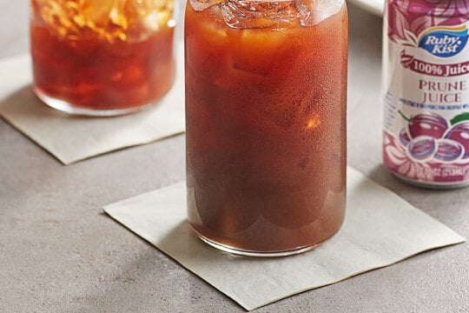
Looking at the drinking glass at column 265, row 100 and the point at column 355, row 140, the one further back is the point at column 355, row 140.
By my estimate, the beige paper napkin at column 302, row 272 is 76 centimeters from the camera.
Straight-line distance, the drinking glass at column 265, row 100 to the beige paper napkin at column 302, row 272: 8 centimeters.
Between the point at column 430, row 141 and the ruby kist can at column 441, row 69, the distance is 4 centimeters.
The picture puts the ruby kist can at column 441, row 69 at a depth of 79 centimeters.
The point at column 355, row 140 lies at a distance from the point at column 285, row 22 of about 16 centimeters.
